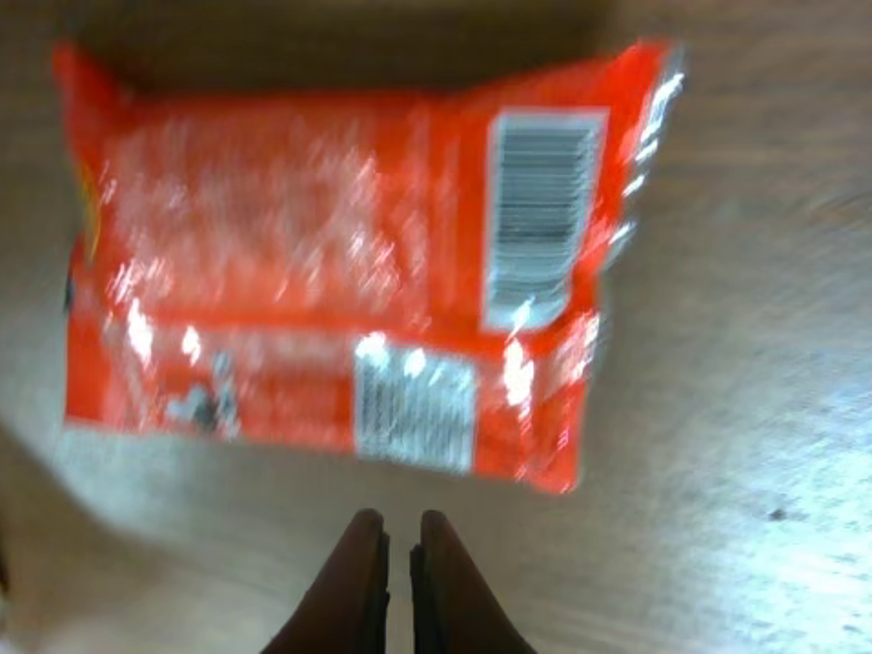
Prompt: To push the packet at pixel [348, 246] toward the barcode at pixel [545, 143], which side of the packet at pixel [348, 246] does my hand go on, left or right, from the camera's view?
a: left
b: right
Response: a

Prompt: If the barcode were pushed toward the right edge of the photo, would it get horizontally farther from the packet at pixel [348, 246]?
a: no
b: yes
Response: b

